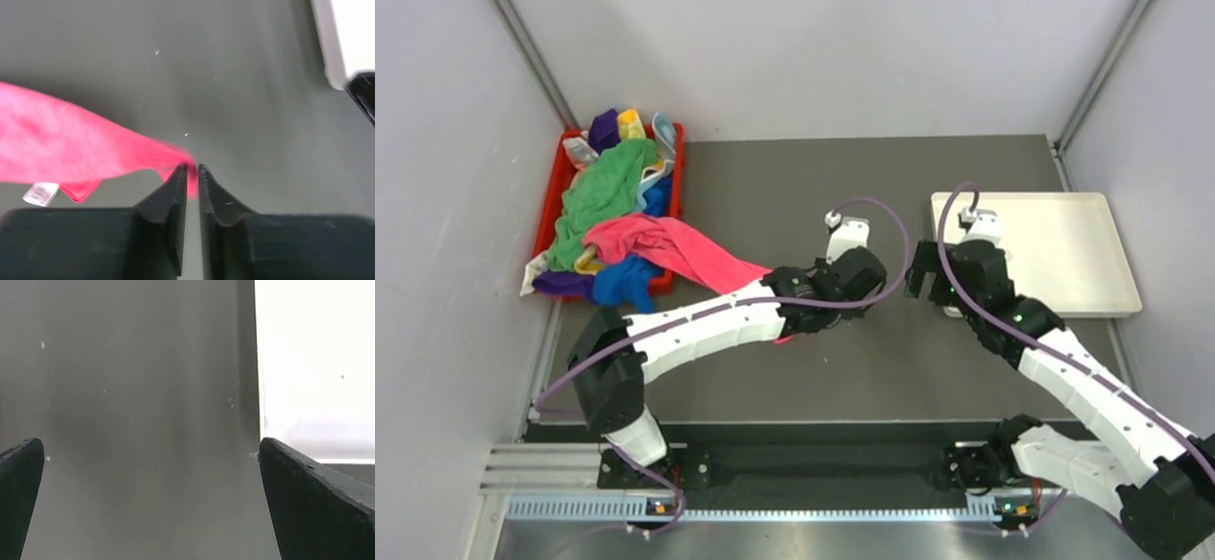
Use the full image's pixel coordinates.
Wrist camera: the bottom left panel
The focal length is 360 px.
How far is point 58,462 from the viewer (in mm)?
317

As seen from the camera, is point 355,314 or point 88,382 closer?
point 355,314

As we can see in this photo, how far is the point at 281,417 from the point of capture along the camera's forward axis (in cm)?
26.9

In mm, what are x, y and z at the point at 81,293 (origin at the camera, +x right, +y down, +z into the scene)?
(-98, -117, 320)

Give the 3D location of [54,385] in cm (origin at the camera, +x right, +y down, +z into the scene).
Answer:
(-12.2, -3.1, 32.0)

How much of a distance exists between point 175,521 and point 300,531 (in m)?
0.20

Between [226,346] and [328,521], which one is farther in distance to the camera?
[226,346]

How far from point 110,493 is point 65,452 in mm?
54

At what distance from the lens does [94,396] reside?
1.029 ft

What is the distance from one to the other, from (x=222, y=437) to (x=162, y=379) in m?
0.07

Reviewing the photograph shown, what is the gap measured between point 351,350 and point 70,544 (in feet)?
0.90

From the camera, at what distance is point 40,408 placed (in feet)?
1.05

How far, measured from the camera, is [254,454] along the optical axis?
0.958 ft

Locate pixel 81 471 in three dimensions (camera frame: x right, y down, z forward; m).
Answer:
(-0.093, 0.045, 0.313)

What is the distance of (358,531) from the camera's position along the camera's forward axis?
3.22 inches

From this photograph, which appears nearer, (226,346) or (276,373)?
(276,373)

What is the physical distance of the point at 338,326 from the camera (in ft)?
0.86

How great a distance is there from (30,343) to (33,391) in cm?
4.7

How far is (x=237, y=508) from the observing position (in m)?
0.29

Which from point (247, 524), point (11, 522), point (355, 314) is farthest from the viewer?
point (247, 524)

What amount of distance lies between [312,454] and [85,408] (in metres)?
0.19

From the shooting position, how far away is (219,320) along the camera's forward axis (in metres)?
0.30

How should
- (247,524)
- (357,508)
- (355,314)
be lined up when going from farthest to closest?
(247,524) → (355,314) → (357,508)
